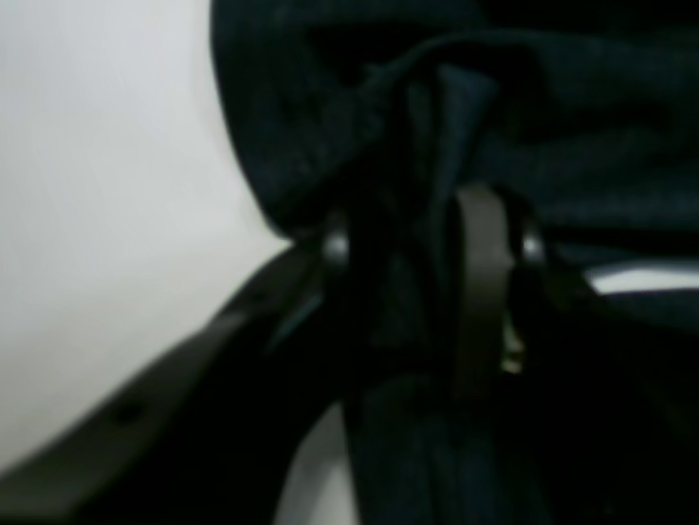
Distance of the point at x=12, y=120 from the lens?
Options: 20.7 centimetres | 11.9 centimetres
11.9 centimetres
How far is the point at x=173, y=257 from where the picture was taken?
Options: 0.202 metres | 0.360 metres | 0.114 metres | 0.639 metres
0.114 metres
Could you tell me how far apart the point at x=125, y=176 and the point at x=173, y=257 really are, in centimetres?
2.1 centimetres
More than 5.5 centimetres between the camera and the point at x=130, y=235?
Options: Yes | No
Yes
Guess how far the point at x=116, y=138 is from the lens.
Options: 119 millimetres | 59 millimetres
119 millimetres
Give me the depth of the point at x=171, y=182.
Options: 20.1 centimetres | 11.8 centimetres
11.8 centimetres
